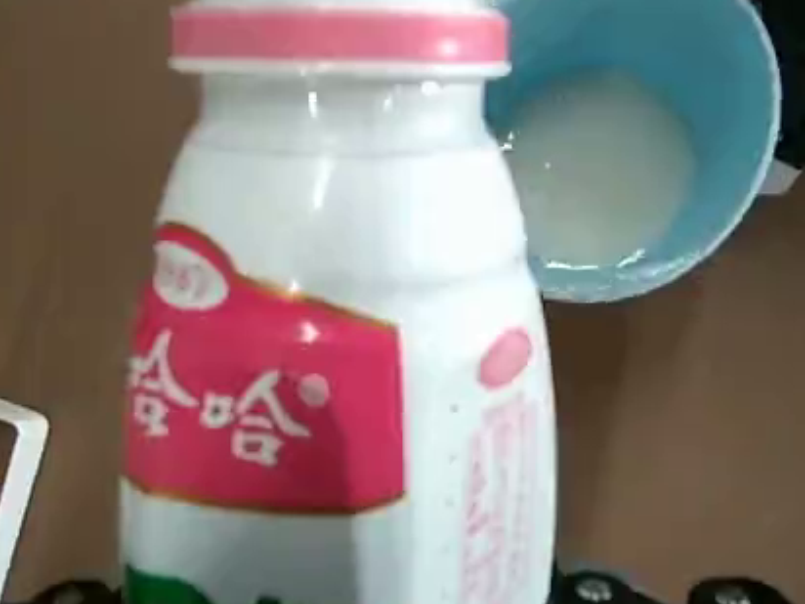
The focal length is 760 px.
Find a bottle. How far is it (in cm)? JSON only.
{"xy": [342, 481], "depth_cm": 7.9}
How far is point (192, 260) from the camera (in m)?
0.08
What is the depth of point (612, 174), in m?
0.21
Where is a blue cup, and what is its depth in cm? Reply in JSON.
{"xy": [641, 12], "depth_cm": 17.6}
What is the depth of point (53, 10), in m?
0.28
